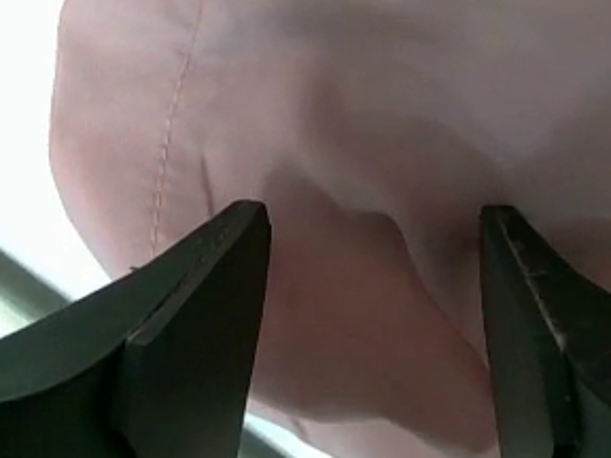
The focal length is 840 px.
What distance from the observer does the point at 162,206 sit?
0.176m

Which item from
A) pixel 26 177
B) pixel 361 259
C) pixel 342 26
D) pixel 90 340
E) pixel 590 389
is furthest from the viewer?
pixel 26 177

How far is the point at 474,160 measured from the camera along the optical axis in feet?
0.443

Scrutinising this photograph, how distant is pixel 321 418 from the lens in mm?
177

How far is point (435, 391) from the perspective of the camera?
0.545 feet

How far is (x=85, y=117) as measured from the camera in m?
0.174

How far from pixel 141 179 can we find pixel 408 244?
0.190ft

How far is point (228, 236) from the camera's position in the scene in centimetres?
13.0

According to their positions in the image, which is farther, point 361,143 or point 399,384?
point 399,384

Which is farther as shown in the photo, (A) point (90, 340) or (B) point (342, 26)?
(B) point (342, 26)

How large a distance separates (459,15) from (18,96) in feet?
0.426

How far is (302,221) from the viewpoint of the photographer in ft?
0.524

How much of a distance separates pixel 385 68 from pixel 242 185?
41 mm

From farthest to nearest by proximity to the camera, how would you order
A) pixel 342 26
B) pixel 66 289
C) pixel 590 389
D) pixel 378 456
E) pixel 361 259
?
1. pixel 66 289
2. pixel 378 456
3. pixel 361 259
4. pixel 342 26
5. pixel 590 389

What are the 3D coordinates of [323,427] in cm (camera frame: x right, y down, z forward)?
(0.4, 4.2, 18.5)

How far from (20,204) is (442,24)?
164 mm

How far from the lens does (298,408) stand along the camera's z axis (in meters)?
0.177

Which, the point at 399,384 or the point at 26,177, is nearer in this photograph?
the point at 399,384

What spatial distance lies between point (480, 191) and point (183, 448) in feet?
0.209

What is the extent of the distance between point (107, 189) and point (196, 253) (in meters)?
0.068

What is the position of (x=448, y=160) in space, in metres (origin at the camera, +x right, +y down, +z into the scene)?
(0.024, -0.011, 0.138)

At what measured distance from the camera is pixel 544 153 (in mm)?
126

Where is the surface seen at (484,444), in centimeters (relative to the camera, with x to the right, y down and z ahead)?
(3.5, 4.2, 16.6)
